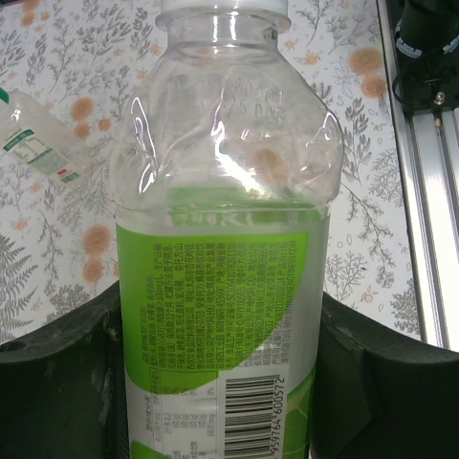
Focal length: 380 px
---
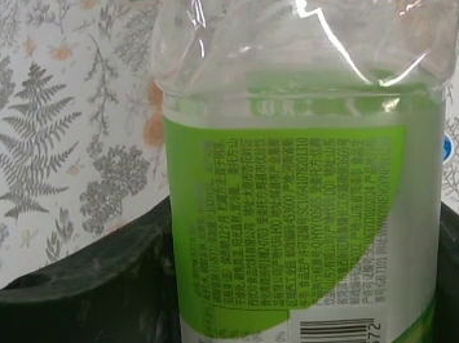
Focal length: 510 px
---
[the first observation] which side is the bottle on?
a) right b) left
b)
